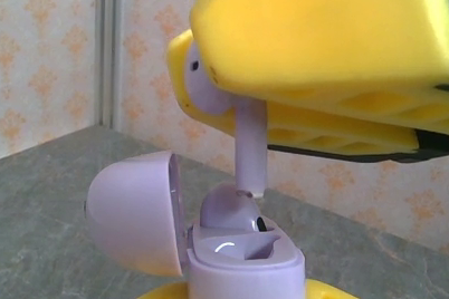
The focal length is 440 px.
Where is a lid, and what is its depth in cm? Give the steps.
Pixel: (134, 203)
Edge pixels: (128, 160), (141, 270)
Apparent size = √((141 - 128)² + (270 - 160)²) = 111 px
Actual size ≈ 1.9 cm
Depth = focal length × actual size / apparent size = 440 × 1.9 / 111 = 7.5 cm
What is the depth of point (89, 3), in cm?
79.8
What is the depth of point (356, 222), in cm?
66.7
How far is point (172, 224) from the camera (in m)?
0.069
